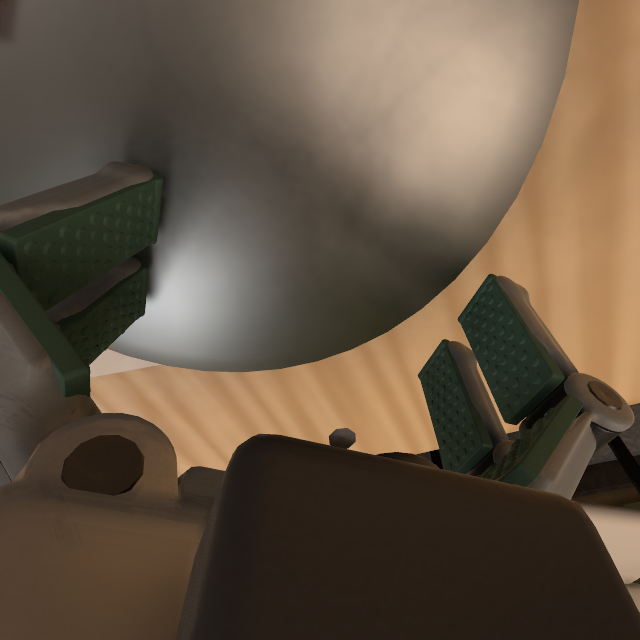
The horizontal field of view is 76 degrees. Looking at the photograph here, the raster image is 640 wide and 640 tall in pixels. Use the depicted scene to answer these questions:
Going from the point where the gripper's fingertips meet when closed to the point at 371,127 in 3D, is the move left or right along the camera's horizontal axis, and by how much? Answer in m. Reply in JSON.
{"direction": "right", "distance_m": 0.019}

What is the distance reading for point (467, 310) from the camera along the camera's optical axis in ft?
0.453

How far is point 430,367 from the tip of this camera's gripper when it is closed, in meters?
0.058

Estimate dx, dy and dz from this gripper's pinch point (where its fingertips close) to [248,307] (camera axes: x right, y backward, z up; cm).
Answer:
(-1.9, -0.3, -0.7)

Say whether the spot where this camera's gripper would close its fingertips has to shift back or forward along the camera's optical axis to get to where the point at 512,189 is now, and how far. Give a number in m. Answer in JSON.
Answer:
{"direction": "back", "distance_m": 0.017}

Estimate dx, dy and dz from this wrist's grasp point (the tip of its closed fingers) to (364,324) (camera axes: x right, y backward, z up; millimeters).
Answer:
(22, -11, -13)

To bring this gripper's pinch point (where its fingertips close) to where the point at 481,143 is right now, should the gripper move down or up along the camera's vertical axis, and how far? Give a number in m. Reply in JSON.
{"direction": "up", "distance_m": 0.035}

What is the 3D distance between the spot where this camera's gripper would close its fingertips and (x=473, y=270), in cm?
8.8

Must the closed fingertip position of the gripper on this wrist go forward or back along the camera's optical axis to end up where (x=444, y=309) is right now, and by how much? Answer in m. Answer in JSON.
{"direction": "forward", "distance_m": 0.060}

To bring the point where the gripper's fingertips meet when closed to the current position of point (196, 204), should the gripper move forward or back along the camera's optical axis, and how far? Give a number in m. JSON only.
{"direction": "back", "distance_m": 0.022}

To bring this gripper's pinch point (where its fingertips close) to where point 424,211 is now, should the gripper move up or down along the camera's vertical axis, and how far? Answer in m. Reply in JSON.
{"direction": "up", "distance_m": 0.020}

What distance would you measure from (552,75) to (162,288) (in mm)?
125

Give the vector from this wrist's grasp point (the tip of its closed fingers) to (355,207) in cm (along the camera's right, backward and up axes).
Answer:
(1.6, 2.0, 2.1)

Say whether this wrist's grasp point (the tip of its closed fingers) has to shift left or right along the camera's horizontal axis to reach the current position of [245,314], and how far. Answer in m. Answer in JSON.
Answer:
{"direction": "left", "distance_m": 0.020}

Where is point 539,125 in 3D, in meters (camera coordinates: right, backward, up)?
(0.058, -0.107, 0.052)

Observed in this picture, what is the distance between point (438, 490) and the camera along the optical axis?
0.100ft

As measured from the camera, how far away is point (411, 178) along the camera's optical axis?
11.1 centimetres

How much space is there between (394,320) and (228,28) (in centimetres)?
9.9

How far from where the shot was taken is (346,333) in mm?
149

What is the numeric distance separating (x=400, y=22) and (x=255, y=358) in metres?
0.115
